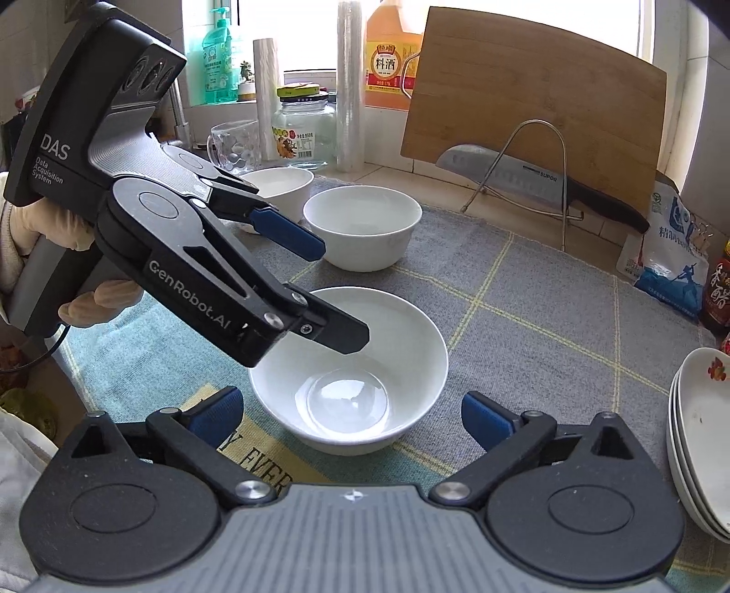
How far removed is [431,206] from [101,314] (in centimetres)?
40.2

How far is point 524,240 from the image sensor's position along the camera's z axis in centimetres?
37.8

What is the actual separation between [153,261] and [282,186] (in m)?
0.345

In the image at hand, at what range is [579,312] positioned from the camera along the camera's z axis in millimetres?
284

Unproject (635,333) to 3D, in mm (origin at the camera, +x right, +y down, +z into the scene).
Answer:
(292, 21, 261)

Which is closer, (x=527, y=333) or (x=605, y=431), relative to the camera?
(x=605, y=431)

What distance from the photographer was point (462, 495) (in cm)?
5.3

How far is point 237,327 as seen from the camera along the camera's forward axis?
99mm

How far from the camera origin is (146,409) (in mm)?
207

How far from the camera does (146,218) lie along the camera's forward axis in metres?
0.093

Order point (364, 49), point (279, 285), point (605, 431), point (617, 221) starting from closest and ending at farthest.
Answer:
point (605, 431) → point (279, 285) → point (617, 221) → point (364, 49)

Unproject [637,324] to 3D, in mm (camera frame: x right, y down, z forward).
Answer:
(305, 12, 270)

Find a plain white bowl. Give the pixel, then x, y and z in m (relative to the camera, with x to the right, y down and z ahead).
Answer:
[347,365], at (-0.004, 0.036, 0.230)

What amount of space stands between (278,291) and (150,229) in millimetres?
52

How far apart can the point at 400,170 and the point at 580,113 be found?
1.058ft

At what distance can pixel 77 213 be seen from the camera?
9.6 centimetres

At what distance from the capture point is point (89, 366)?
229 mm

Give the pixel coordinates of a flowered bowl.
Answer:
[278, 187]

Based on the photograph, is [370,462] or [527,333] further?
[527,333]
